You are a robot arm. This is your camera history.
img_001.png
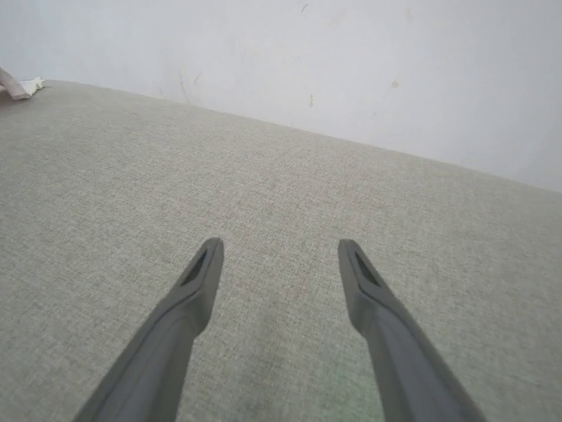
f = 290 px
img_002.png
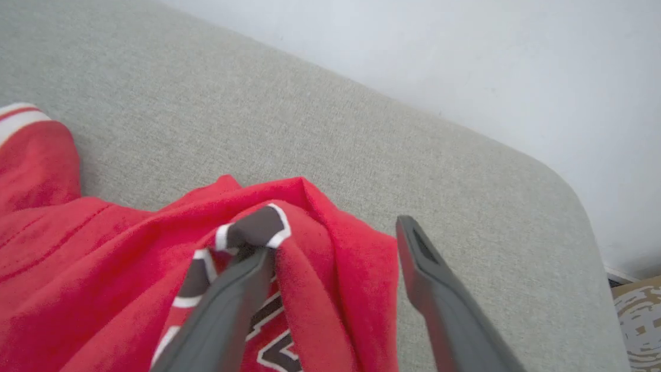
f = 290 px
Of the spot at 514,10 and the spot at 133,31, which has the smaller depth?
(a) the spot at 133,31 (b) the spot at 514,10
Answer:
(a)
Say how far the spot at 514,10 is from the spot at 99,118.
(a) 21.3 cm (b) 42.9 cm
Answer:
(b)
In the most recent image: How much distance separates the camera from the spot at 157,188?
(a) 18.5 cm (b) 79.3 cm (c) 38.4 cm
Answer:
(a)
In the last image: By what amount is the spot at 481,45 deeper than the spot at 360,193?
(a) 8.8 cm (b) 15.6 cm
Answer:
(b)
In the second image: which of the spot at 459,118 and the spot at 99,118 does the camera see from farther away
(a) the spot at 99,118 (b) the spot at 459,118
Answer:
(b)
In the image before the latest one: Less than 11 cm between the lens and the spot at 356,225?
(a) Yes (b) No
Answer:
(b)
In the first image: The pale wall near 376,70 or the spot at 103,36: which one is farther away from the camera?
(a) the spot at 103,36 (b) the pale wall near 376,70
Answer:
(a)
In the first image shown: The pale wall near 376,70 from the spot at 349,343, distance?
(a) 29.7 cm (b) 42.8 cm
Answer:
(b)
